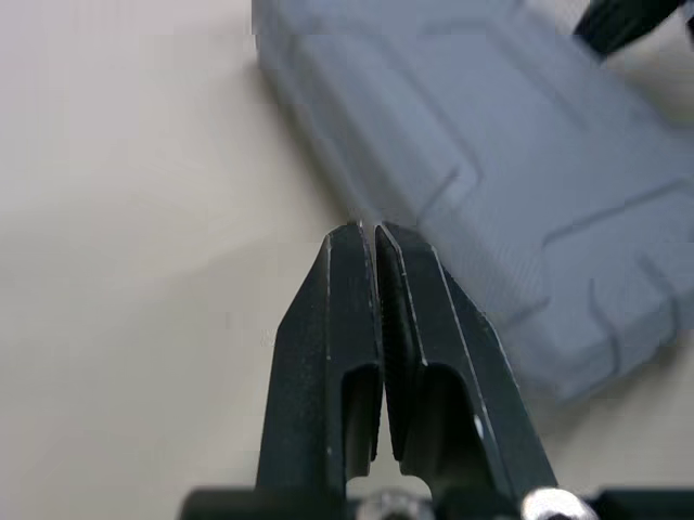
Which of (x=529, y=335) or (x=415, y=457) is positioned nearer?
(x=415, y=457)

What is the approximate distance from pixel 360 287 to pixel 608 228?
0.322 feet

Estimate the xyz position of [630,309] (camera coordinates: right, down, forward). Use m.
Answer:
(0.077, 0.014, 0.116)

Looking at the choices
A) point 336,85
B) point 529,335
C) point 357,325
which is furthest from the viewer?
point 336,85

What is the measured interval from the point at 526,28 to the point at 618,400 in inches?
5.99

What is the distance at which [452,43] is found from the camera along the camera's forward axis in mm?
162

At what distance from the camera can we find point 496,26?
17.5cm

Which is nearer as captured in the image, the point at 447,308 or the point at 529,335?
the point at 447,308

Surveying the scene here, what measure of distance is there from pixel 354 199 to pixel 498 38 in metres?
0.092

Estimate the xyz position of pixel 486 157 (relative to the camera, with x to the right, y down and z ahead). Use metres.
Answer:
(0.043, -0.032, 0.134)

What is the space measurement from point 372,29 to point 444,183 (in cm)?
7.4

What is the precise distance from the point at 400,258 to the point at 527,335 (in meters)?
0.056

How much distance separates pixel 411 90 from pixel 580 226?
0.230 ft

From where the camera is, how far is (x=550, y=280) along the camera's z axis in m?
0.114

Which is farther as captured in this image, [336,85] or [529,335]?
[336,85]

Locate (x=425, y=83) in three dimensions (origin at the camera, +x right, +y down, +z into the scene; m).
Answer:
(0.027, -0.061, 0.148)

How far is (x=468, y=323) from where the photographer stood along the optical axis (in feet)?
0.211

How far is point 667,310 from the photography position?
122 mm

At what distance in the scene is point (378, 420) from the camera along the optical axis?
6.3 cm

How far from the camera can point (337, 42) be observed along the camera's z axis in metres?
0.154

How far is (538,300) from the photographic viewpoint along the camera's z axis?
11.1cm

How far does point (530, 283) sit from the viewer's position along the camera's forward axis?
113 mm

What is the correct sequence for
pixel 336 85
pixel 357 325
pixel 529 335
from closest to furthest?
pixel 357 325
pixel 529 335
pixel 336 85
